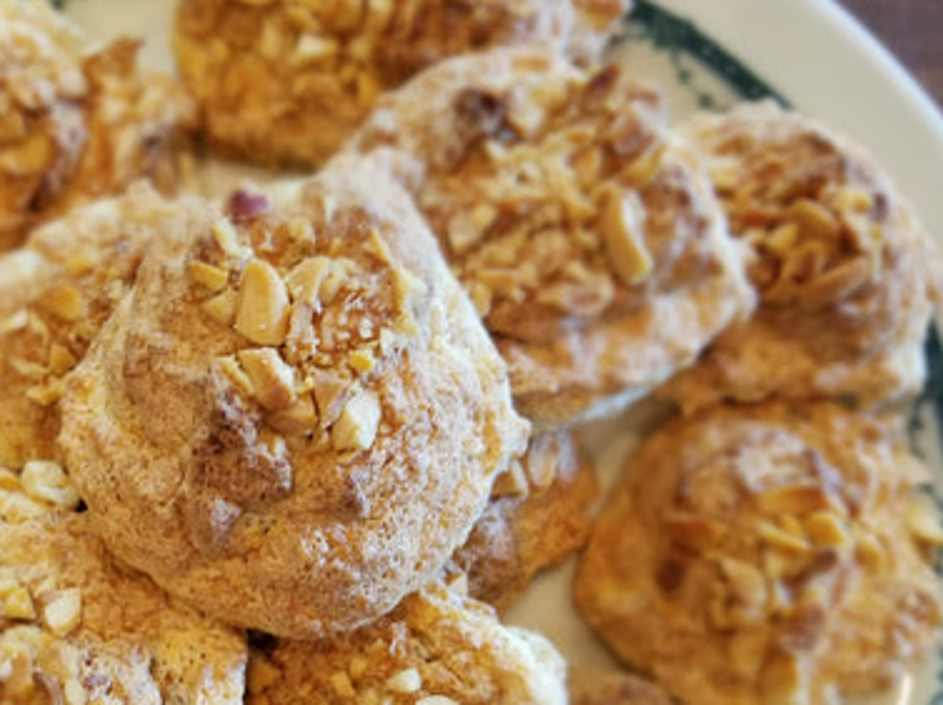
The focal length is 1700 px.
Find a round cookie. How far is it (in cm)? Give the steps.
Position in the image: (291, 411)
Edges: (196, 601), (401, 191)
Apparent span = √((401 - 196)² + (601 - 191)²) = 458 px
Actual span ≈ 6.3 cm
Distance from the camera = focal length · actual span / apparent span = 1700 · 6.3 / 458 = 23.4 cm
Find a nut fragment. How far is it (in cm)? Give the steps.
Position in the image: (626, 236)
Edges: (616, 188), (636, 283)
Apparent span = √((636 - 616)² + (283 - 188)²) = 97 px
Actual span ≈ 1.5 cm
Distance from the camera = focal length · actual span / apparent span = 1700 · 1.5 / 97 = 26.3 cm
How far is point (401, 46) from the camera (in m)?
0.280
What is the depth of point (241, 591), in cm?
23.5
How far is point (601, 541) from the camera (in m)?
0.289
